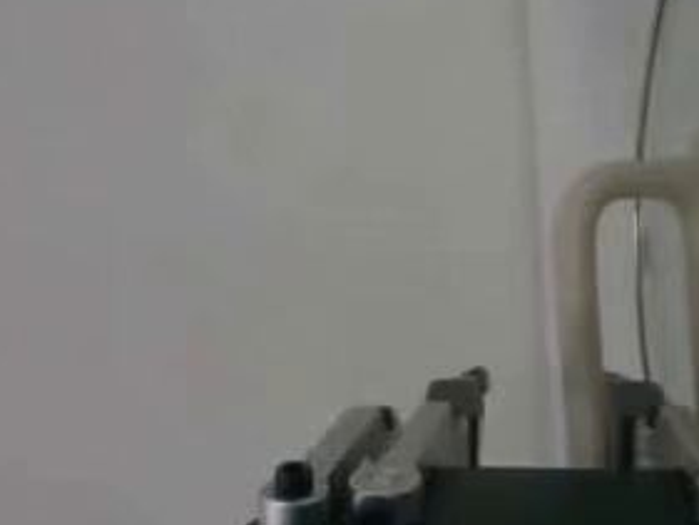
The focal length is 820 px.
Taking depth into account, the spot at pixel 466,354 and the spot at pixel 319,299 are 11.1 cm apart.
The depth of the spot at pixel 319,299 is 59.5 cm.
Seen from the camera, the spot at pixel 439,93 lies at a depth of 57.3 cm.
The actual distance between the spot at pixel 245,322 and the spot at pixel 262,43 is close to 19.4 cm.
